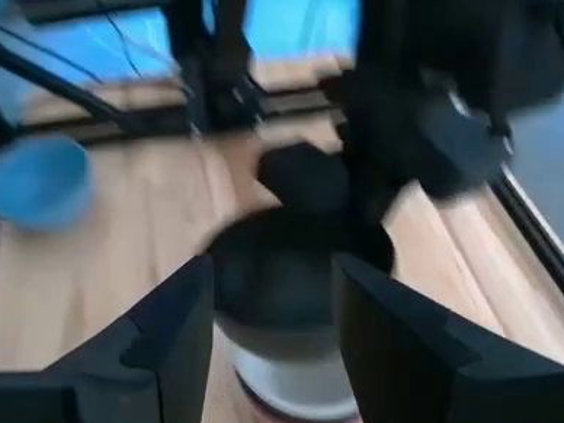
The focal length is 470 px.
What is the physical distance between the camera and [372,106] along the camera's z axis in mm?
322

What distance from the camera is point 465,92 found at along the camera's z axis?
304 mm

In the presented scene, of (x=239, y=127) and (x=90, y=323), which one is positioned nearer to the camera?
(x=90, y=323)

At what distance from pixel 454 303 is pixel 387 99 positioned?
382 mm

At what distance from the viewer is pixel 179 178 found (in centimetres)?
72.7

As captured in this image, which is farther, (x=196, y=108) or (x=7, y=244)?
(x=196, y=108)

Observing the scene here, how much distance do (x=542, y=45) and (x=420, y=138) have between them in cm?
8.2

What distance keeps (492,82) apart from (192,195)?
0.495m

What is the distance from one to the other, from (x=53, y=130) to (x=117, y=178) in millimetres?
166

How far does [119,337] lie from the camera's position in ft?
0.213

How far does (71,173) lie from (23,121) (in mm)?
209

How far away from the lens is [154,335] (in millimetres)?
66

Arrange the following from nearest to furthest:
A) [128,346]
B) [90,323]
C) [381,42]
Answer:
[128,346] < [381,42] < [90,323]

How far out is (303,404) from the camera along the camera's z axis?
15.18 inches

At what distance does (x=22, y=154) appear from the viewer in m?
0.651

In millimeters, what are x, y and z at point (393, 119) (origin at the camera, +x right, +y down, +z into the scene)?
(72, -60, 316)

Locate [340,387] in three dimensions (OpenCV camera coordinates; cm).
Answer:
(4.4, 13.7, 37.8)

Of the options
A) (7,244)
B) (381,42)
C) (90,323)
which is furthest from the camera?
(7,244)

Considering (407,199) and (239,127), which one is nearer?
(407,199)

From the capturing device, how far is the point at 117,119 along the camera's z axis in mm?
734

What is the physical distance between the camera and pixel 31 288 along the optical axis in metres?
0.595

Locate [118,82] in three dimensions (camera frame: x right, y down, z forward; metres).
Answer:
(-0.314, -0.248, 0.863)

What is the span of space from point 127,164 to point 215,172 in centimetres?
14.7
